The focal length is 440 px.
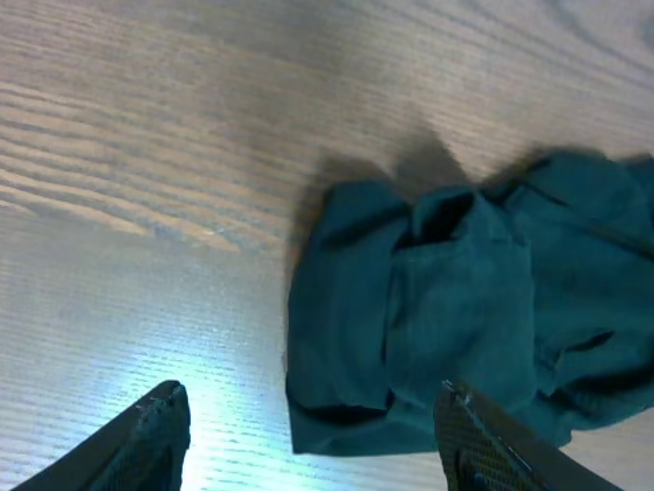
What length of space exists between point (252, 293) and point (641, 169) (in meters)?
0.325

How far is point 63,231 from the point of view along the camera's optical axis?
0.284 m

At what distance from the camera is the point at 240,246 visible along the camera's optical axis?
0.306 metres

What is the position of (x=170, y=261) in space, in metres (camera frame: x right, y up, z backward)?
(-0.106, -0.011, -0.296)

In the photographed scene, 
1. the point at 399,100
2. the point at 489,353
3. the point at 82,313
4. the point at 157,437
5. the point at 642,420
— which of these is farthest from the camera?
the point at 642,420

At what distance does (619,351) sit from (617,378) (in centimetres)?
2.0

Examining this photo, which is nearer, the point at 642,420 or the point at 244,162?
the point at 244,162

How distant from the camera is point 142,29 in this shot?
29.9 cm

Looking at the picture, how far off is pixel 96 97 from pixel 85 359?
17.4 cm

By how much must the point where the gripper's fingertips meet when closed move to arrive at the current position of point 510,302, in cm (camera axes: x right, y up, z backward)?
(10.8, 0.1, -16.0)

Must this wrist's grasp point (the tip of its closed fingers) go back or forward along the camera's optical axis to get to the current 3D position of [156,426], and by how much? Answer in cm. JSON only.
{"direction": "back", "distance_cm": 1.8}

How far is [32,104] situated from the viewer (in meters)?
0.283

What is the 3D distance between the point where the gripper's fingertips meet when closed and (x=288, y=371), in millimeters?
203

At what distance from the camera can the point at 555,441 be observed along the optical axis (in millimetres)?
315

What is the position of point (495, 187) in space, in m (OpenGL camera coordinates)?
(0.128, 0.044, -0.341)

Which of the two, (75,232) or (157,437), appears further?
(75,232)

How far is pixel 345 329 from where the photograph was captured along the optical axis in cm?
26.5

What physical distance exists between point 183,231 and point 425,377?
181mm

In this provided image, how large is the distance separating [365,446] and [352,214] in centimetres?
15.4

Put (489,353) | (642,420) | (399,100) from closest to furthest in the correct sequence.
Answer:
(489,353), (399,100), (642,420)

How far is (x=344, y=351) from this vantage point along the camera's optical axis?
0.868 feet

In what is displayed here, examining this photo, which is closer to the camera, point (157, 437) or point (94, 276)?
point (157, 437)

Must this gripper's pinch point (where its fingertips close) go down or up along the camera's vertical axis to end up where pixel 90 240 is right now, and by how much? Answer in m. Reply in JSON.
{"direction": "up", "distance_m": 0.037}

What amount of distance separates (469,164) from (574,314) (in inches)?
5.09

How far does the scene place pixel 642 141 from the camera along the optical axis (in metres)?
0.373

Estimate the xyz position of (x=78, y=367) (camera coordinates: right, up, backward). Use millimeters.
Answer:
(-162, -80, -282)

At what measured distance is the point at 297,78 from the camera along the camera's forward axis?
318 millimetres
